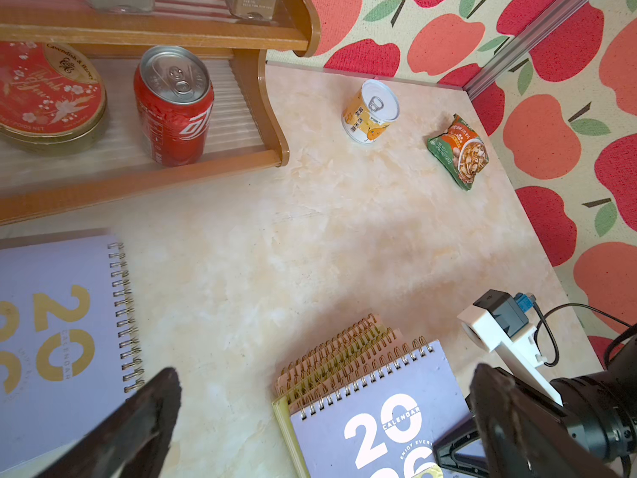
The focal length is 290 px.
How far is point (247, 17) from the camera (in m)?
0.253
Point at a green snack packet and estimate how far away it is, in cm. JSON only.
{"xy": [458, 148], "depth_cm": 55.9}
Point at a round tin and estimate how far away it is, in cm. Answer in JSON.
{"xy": [373, 110], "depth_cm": 43.8}
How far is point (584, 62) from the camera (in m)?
0.584
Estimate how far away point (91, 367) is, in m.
0.232
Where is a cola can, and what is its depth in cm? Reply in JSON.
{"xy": [170, 80], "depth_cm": 23.9}
